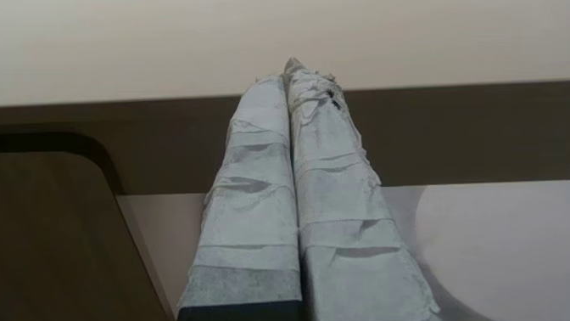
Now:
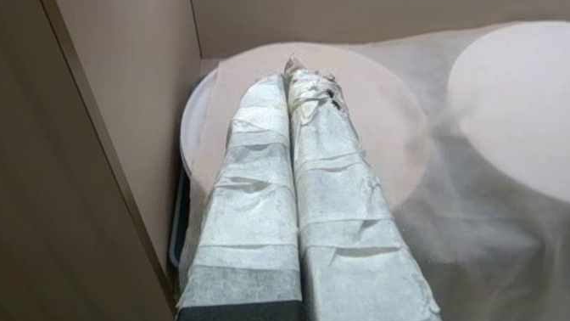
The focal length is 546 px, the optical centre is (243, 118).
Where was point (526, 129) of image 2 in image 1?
[472, 259]
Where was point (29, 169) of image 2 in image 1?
out of view
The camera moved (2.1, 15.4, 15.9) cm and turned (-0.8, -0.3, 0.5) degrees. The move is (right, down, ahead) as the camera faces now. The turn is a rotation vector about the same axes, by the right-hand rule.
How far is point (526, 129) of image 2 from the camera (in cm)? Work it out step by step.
Same point in image 1: (472, 259)
Lens distortion: small
With the camera's turn undone = (472, 259) rotated by (0.8, 0.3, -0.5) degrees = (476, 249)
Parallax in y = 249 - 129 = 120 px
Pixels from centre = 249 - 118 = 131 px
Depth = (focal length * move down - pixels from centre * move ahead) / parallax = (546 * 15.4 - 131 * 15.9) / 120 = (8408.4 - 2082.9) / 120 = 6325.5 / 120 = 52.7 cm
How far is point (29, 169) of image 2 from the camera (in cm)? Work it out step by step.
Same point in image 1: out of view, so can't triangulate
Depth by eye ≈ 34.1 cm
